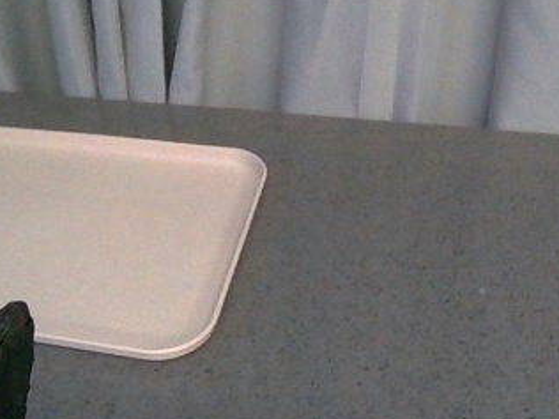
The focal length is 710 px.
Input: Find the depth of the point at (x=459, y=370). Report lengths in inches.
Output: approximately 16.2 inches
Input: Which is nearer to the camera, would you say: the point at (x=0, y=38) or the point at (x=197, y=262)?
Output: the point at (x=197, y=262)
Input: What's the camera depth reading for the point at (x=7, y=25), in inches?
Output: approximately 26.9 inches
